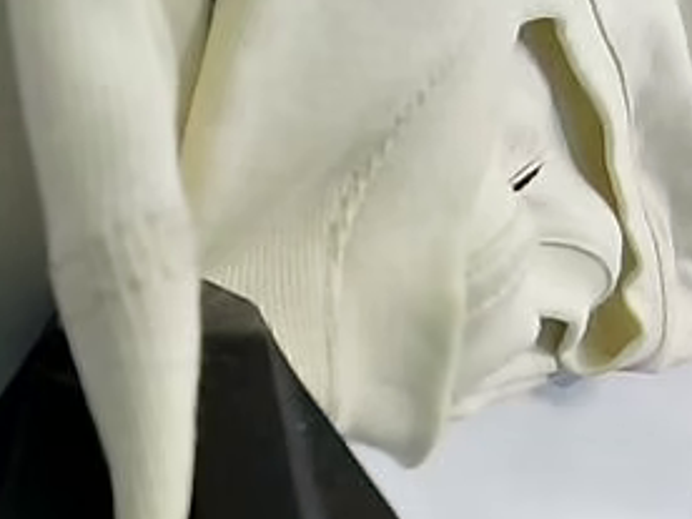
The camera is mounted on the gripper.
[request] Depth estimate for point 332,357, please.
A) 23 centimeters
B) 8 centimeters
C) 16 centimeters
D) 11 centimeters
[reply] D
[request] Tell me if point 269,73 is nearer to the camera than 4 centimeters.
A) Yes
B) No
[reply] B
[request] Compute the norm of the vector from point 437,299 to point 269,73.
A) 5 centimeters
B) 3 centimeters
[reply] A
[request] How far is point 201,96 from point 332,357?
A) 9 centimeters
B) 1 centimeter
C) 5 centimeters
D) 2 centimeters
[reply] C
